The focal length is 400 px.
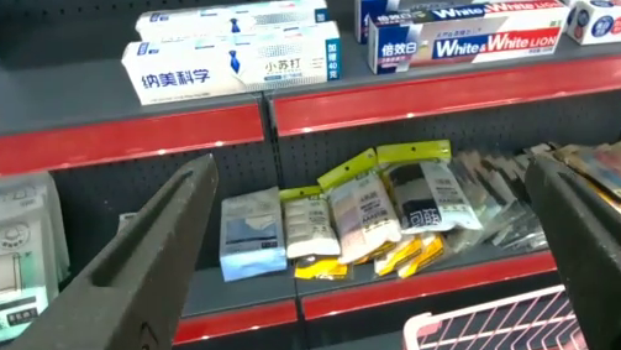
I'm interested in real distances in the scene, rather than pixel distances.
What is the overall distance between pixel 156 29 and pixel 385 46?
25.7 cm

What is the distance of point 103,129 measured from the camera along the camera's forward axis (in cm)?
42.7

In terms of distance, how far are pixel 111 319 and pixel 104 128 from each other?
401mm

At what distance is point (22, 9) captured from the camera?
0.610 m

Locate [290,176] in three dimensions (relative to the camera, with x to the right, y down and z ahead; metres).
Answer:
(-0.043, 0.004, 0.876)

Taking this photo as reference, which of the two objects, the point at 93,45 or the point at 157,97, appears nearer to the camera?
the point at 157,97

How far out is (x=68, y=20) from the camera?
0.626 metres

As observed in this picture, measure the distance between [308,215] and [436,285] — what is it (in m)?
0.272

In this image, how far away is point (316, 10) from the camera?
47.8 centimetres

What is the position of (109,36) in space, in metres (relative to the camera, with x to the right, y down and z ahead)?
(-0.277, -0.190, 0.583)

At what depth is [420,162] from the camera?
815mm

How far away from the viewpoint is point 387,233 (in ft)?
2.322

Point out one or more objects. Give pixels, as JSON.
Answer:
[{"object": "white wire cart", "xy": [501, 344]}]

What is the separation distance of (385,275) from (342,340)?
0.393 meters

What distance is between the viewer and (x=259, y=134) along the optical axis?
0.445 metres

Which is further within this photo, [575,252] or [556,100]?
[556,100]

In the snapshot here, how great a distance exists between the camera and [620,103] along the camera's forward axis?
902 mm

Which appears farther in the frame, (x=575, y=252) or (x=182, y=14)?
(x=182, y=14)
